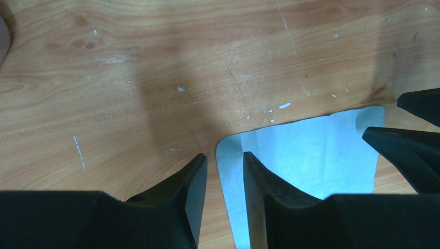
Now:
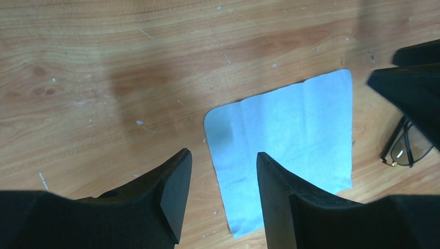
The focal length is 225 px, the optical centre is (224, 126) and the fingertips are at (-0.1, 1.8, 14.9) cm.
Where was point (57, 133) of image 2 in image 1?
[94, 94]
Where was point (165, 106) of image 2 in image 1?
[210, 73]
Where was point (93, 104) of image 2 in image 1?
[134, 64]
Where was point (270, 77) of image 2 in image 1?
[329, 49]
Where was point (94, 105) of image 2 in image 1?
[134, 64]
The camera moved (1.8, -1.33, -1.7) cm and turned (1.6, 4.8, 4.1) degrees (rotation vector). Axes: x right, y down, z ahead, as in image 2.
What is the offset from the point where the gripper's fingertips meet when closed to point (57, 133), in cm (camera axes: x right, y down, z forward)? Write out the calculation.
Match in image 1: (94, 94)
Lens distortion: small
Corrected for the turn = (94, 94) rotated by (-1.6, -4.8, -4.1) degrees = (66, 109)
Parallax in y = 109 - 133 = -24 px
Pixels from centre = 109 - 126 = -17 px
Depth = (focal length * move down - pixels from centre * move ahead) / parallax = (225 * (-1.33) - (-17) * (-1.7)) / (-24) = (-299.25 - 28.9) / (-24) = -328.15 / (-24) = 13.7 cm
Right of the camera = (x - centre x) * depth / focal length = (57 - 224) * 13.7 / 225 = -10.2 cm
Down from the camera = (y - centre y) * depth / focal length = (133 - 126) * 13.7 / 225 = 0.4 cm
Offset = (right, down, depth) - fingertips = (-10.2, 0.4, 13.7) - (-0.1, 1.8, 14.9) = (-10.1, -1.4, -1.2) cm
Would closing now pinch that exact spot? no
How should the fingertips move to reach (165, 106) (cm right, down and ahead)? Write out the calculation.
Match in image 1: (210, 73)
Lens distortion: small
Corrected for the turn = (210, 73) rotated by (-1.6, -4.8, -4.1) degrees = (188, 81)
Parallax in y = 81 - 106 = -25 px
Pixels from centre = 81 - 126 = -45 px
Depth = (focal length * move down - pixels from centre * move ahead) / parallax = (225 * (-1.33) - (-45) * (-1.7)) / (-25) = (-299.25 - 76.5) / (-25) = -375.75 / (-25) = 15.0 cm
Right of the camera = (x - centre x) * depth / focal length = (165 - 224) * 15.0 / 225 = -3.9 cm
Down from the camera = (y - centre y) * depth / focal length = (106 - 126) * 15.0 / 225 = -1.3 cm
Offset = (right, down, depth) - fingertips = (-3.9, -1.3, 15.0) - (-0.1, 1.8, 14.9) = (-3.8, -3.1, 0.1) cm
Would closing now pinch that exact spot? no
